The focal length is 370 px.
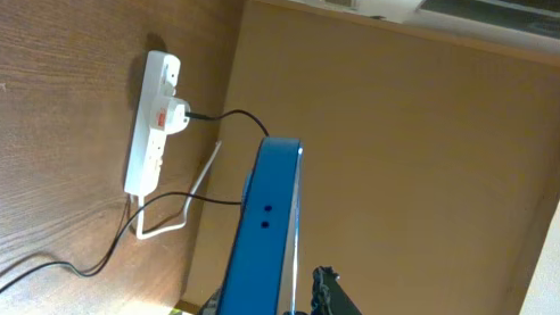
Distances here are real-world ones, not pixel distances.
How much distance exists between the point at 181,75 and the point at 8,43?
0.334m

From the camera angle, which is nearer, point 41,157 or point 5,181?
point 5,181

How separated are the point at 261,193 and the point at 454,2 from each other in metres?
0.641

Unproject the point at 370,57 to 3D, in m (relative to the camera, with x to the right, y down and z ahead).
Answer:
(0.201, -0.222, 0.817)

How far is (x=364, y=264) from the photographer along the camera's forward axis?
867 millimetres

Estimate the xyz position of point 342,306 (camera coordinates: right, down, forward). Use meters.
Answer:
(0.013, 0.030, 0.075)

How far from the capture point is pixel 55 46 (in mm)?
342

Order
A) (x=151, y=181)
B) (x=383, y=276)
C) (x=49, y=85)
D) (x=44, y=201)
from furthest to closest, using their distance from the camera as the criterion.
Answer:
(x=383, y=276), (x=151, y=181), (x=44, y=201), (x=49, y=85)

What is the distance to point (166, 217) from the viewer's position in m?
0.715

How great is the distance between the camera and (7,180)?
32.6 centimetres

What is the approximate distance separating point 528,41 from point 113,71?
29.66 inches

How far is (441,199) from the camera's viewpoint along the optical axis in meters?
0.817

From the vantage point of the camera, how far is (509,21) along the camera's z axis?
62.9 centimetres

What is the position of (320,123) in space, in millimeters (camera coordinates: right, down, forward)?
(94, -78, 851)

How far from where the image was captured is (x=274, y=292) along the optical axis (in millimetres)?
76

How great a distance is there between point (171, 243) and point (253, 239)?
74.7 cm

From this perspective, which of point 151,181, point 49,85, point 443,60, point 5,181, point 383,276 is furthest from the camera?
point 383,276

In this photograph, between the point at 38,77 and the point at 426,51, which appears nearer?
the point at 38,77

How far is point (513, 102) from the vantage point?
0.772 metres

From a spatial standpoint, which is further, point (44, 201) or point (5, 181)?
point (44, 201)

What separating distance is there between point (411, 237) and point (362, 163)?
204 mm

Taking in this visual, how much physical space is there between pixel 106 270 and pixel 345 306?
0.551 metres

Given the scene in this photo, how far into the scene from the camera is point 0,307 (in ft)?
1.167
